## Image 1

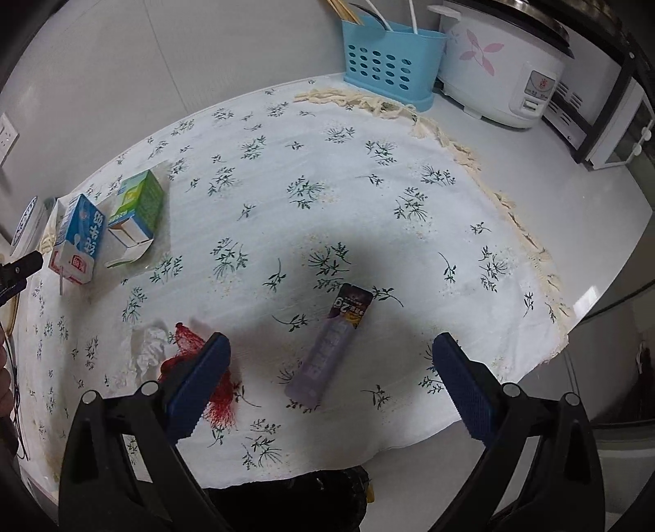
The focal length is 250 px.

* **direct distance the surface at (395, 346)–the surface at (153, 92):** 0.539 m
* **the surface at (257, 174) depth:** 0.275 m
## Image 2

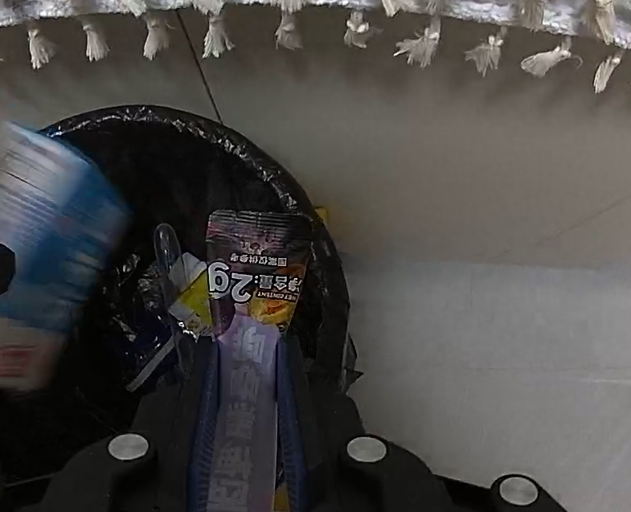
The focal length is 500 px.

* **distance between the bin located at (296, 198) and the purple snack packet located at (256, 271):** 0.172 m
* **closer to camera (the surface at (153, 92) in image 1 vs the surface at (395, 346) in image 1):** The surface at (395, 346) in image 1
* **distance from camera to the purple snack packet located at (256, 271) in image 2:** 0.129 m
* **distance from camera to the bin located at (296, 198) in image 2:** 0.297 m
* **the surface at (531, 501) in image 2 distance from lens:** 0.069 m
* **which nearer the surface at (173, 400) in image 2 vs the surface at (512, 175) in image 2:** The surface at (173, 400) in image 2
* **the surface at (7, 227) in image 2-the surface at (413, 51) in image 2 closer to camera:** The surface at (7, 227) in image 2
